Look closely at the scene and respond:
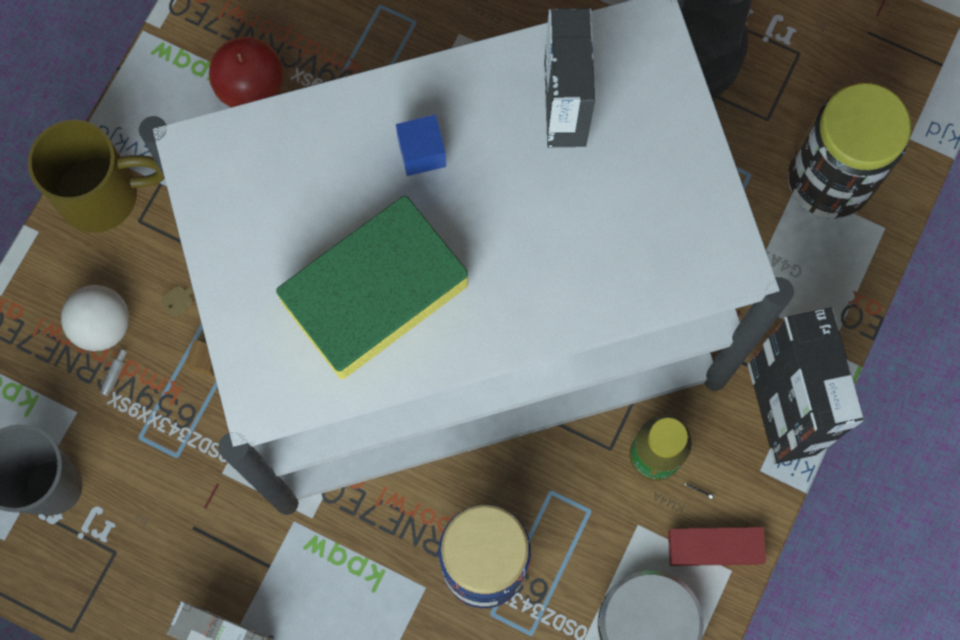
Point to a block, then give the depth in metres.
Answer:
(716, 546), 1.259 metres

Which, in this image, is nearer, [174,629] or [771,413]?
[174,629]

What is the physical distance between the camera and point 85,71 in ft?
7.376

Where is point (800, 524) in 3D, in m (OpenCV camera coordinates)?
(0.443, 0.283, 2.082)

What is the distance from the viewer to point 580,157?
1056 millimetres

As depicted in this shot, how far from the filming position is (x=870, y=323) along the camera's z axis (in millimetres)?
1327

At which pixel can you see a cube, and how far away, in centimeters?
(421, 145), 102.8 centimeters

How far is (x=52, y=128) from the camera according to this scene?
127.8 cm

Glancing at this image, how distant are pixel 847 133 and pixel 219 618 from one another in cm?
63.6

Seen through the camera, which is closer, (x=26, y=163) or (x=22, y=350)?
(x=22, y=350)

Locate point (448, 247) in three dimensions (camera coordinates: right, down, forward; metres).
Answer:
(-0.021, -0.049, 1.008)

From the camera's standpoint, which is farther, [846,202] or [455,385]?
[846,202]

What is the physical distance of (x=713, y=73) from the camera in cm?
134.8

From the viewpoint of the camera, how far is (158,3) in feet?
4.601

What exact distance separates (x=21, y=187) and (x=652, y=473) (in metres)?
1.289

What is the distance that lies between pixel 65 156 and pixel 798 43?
67.4cm

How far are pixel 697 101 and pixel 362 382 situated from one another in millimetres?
309

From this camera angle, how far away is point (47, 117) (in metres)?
2.230

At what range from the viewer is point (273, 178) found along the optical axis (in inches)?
41.41
